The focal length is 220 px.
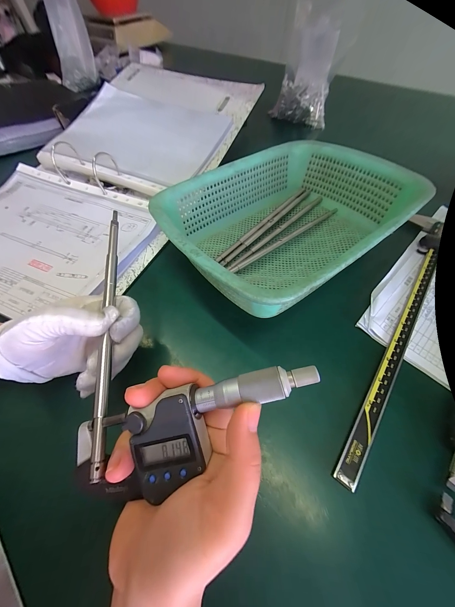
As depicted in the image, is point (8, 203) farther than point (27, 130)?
No

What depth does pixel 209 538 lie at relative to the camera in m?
0.096

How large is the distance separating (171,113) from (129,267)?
0.360 meters

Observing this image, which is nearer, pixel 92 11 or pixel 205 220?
pixel 205 220

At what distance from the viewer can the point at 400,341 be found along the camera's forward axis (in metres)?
0.232

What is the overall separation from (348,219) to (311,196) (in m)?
0.077

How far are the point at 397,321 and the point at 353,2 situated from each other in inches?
22.67

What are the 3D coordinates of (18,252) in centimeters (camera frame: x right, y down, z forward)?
(-28.8, -7.0, 30.4)

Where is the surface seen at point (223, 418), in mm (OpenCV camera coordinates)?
(-3, 73, 141)

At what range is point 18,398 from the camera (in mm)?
241

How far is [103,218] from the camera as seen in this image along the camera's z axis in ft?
1.107

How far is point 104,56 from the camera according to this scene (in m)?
0.703

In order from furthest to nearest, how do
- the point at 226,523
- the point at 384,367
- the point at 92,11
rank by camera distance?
the point at 92,11, the point at 384,367, the point at 226,523

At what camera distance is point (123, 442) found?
0.433 ft

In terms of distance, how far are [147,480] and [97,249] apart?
0.944 feet

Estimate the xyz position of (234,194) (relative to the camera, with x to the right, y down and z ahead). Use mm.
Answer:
(10, -166, 336)

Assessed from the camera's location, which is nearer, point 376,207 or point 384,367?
point 384,367

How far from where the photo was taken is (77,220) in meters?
0.338

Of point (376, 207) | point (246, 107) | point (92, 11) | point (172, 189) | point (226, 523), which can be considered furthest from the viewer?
point (92, 11)

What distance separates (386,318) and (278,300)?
162mm

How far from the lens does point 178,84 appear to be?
0.486m

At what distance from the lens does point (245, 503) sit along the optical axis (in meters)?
0.101

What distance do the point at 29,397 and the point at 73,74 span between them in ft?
3.037
